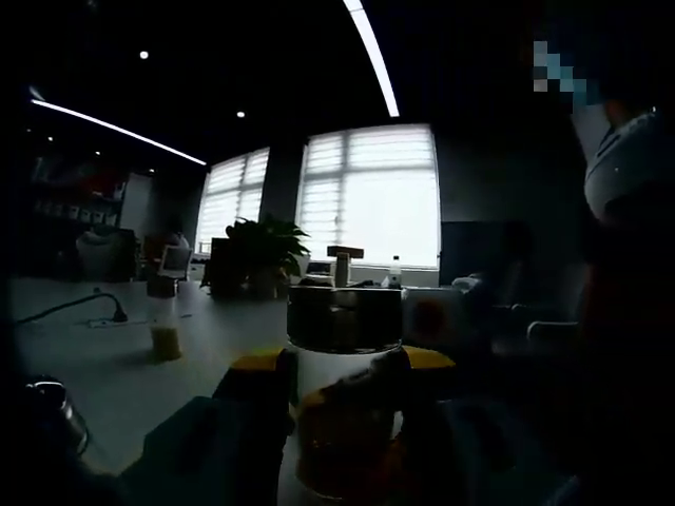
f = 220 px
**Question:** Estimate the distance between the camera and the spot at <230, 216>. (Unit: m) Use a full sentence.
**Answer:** Looking through the camera, the spot at <230, 216> is about 3.25 m away.

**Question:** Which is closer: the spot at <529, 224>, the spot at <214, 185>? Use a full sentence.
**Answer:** Out of the spot at <529, 224> and the spot at <214, 185>, closest to the camera is the spot at <529, 224>.

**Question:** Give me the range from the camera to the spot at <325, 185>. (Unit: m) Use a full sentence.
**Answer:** The photo places the spot at <325, 185> at a depth of 2.73 m.

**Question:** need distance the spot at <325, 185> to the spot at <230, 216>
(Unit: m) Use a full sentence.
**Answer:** The actual distance between the spot at <325, 185> and the spot at <230, 216> is close to 1.72 m.

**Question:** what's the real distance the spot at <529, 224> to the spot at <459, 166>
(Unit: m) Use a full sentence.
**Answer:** From the spot at <529, 224> to the spot at <459, 166> it is 1.01 m.

